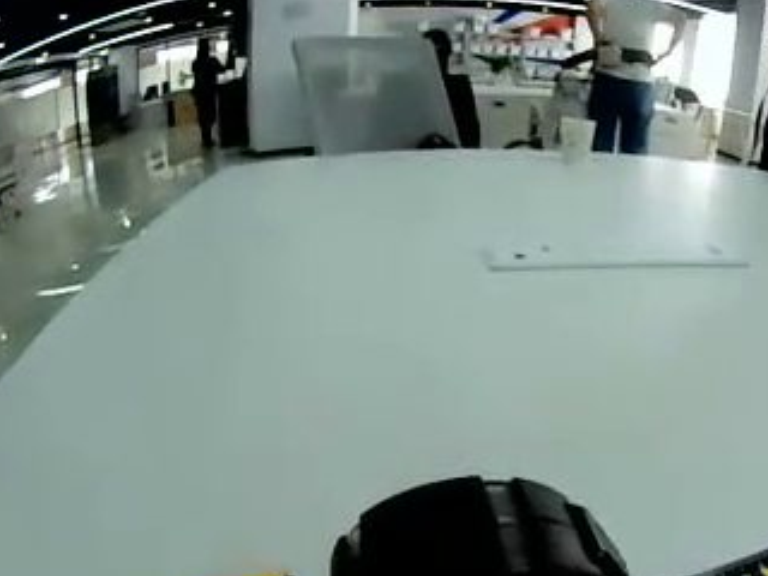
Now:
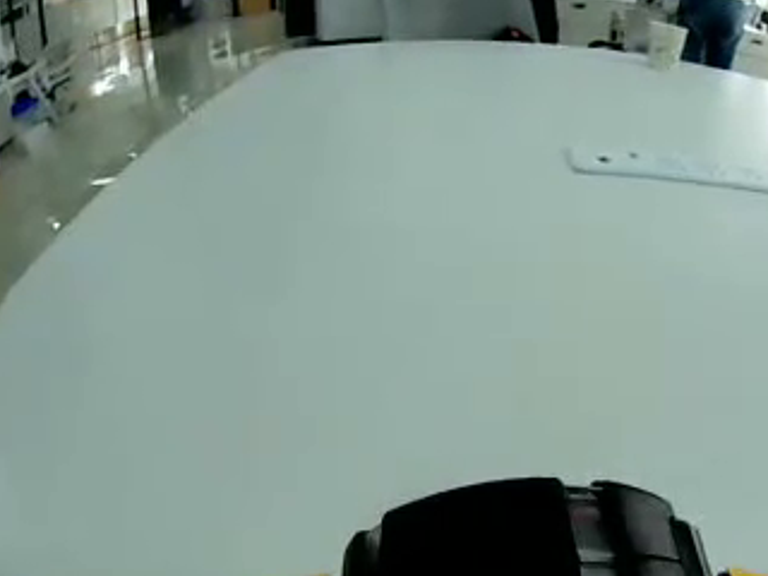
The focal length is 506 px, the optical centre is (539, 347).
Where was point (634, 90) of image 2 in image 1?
[548, 187]
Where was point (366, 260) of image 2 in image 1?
[317, 358]
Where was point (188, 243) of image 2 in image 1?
[156, 348]
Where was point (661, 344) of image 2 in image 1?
[578, 406]
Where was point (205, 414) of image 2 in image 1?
[189, 491]
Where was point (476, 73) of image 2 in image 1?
[402, 182]
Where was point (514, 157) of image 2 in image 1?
[441, 259]
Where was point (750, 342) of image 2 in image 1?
[658, 395]
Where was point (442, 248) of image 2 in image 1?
[383, 344]
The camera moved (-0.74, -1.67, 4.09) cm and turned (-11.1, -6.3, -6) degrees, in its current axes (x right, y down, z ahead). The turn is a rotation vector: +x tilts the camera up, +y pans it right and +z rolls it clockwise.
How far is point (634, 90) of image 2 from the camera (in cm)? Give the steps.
Same point in image 1: (548, 187)
Lens distortion: too large to triangulate
Depth ≈ 64.8 cm
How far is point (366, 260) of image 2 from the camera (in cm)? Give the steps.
Same point in image 1: (317, 358)
Lens distortion: too large to triangulate
Depth ≈ 28.2 cm
